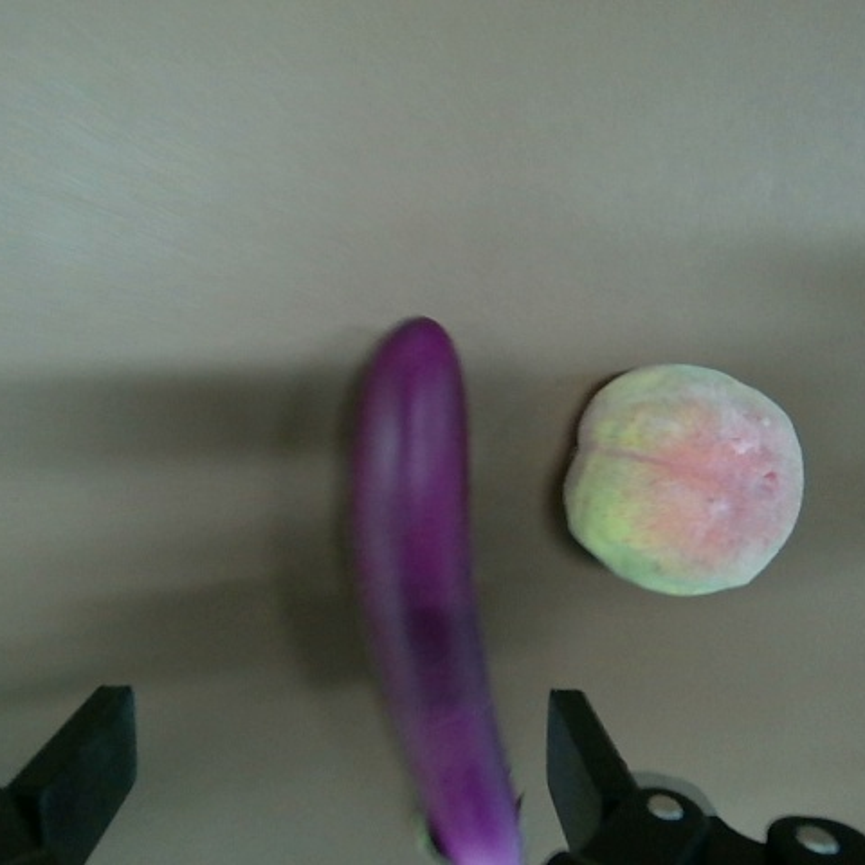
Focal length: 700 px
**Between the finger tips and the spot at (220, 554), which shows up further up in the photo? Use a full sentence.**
In the photo, the spot at (220, 554) appears further up.

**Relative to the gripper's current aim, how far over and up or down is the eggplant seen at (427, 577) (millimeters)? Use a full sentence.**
To face the eggplant seen at (427, 577) head-on, the hand should translate 24 mm right and 11 mm up.

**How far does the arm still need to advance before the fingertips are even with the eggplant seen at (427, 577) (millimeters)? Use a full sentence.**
The eggplant seen at (427, 577) lies ahead of the gripper tips, along the gripper axis, by 69 mm.

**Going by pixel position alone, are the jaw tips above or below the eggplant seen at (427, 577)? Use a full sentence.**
In the image, the jaw tips are below the eggplant seen at (427, 577).

